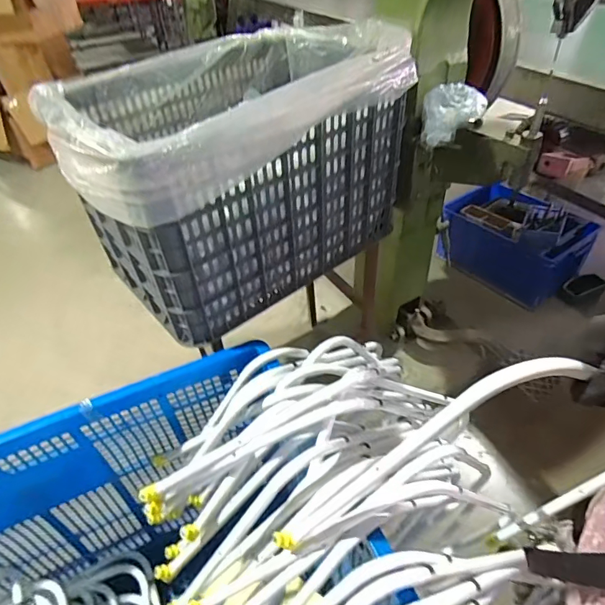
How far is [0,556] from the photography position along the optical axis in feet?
3.056

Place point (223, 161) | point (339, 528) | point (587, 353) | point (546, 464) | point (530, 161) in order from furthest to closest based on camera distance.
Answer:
1. point (546, 464)
2. point (530, 161)
3. point (223, 161)
4. point (339, 528)
5. point (587, 353)

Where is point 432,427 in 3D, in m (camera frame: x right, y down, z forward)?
(0.132, 0.127, 0.440)

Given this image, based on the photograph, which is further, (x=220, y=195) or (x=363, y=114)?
(x=363, y=114)

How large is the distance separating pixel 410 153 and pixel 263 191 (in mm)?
493

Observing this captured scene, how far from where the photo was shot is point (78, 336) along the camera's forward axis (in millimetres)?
1888

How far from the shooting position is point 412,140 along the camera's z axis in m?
1.047

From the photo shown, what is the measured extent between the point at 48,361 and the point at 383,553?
5.864 ft

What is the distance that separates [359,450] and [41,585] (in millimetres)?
726

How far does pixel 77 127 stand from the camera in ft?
2.031

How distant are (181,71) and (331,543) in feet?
3.151

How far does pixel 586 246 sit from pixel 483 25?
1.057m

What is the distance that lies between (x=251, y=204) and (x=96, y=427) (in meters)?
0.503

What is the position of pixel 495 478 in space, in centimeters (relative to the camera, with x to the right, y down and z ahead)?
(57.7, 52.5, 129.1)

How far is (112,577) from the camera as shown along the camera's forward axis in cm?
100.4

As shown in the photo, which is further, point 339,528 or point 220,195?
point 220,195

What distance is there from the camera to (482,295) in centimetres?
200.2

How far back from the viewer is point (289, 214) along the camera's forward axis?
0.829 metres

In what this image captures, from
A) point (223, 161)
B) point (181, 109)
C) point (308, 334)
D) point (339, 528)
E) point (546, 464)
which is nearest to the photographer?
point (339, 528)

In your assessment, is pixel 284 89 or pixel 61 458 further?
pixel 61 458

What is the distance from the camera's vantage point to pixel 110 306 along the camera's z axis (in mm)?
1861

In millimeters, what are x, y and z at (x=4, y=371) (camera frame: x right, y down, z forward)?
(-1272, 295, 1845)

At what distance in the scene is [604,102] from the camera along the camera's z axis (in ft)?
4.116
